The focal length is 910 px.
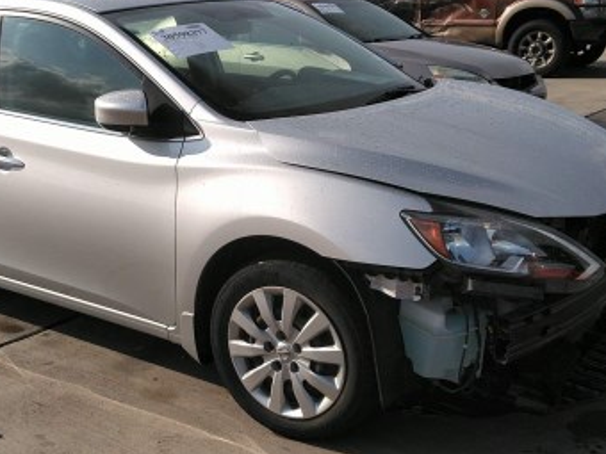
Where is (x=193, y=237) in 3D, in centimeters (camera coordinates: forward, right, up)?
(347, -42, -4)

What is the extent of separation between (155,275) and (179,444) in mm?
683

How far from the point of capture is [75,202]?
12.5ft

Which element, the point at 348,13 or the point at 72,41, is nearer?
the point at 72,41

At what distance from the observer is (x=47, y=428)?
11.6ft

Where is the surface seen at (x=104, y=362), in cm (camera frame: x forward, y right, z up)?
(412, -92, -63)

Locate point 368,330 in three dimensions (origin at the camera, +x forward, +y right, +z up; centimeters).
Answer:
(314, 22, -35)

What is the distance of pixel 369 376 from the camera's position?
10.5 ft

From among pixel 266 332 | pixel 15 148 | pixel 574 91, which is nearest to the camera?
pixel 266 332

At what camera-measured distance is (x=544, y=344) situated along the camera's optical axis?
3.16 m

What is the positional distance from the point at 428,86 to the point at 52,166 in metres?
1.84

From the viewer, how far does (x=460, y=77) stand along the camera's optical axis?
8.00m

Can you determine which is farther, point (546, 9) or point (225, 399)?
point (546, 9)

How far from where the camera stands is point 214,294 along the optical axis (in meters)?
3.55

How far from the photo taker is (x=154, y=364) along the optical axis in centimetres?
412

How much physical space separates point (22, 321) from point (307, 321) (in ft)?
6.59

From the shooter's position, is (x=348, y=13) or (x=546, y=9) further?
(x=546, y=9)

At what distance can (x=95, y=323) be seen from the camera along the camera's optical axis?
4.59 meters

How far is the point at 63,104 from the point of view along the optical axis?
3909mm

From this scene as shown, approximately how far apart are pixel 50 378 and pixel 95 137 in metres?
1.10

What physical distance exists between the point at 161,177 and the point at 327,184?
2.39ft

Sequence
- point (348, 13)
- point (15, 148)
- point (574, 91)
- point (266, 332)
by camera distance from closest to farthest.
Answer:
point (266, 332) < point (15, 148) < point (348, 13) < point (574, 91)

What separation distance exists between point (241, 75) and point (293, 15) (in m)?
0.97
